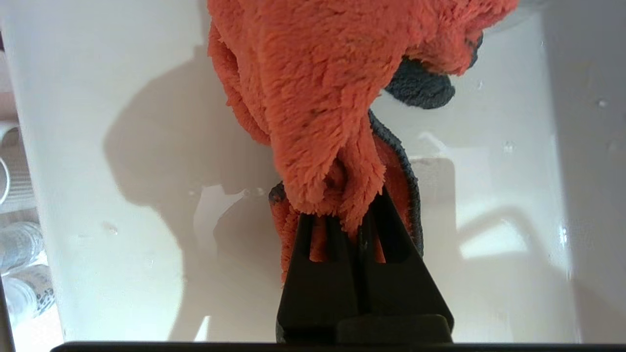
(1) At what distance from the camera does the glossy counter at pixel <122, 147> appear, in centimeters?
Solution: approximately 13.4 cm
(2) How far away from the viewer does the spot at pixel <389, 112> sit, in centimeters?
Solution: approximately 14.6 cm
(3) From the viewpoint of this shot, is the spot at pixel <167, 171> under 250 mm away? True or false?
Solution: true
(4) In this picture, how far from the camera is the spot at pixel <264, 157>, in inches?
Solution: approximately 5.6 in
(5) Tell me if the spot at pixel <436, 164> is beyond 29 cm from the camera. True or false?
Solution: false
